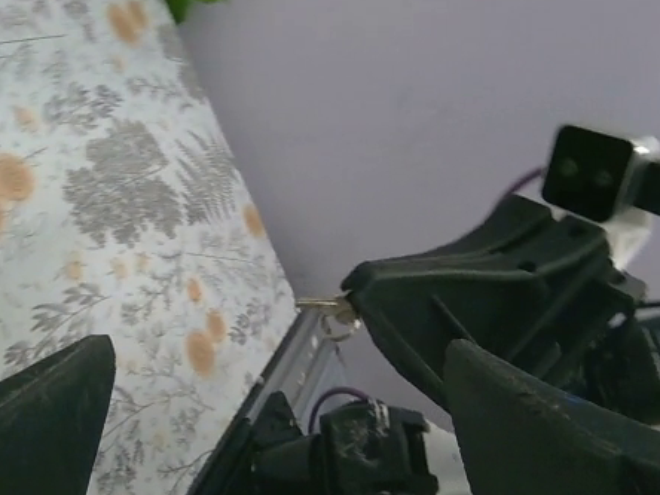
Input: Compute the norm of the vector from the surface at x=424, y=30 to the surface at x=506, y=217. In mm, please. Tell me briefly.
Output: Straight-line distance, the surface at x=424, y=30 to the surface at x=506, y=217: 400mm.
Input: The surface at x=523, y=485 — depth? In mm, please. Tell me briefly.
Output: Measured from the camera, the surface at x=523, y=485 is 100mm away.
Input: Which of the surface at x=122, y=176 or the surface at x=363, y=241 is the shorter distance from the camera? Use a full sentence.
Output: Between the surface at x=122, y=176 and the surface at x=363, y=241, the lens is nearest to the surface at x=122, y=176.
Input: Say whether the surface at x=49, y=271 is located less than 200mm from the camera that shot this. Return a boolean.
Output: False
